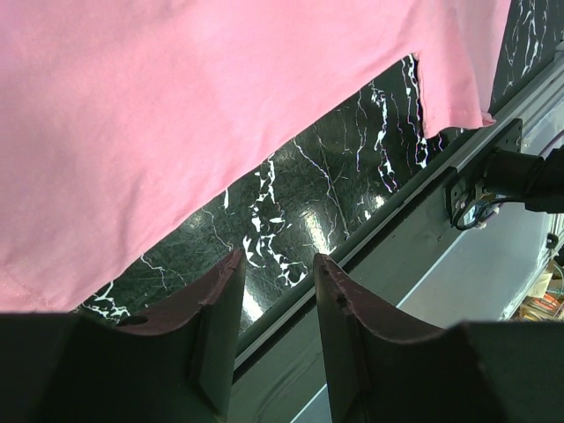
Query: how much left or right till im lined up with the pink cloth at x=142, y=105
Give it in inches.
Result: left: 3.3
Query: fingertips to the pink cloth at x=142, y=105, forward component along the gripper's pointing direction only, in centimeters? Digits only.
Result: 10.0
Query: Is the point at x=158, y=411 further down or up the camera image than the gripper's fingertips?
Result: down
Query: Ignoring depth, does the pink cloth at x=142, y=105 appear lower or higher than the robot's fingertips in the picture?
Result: higher
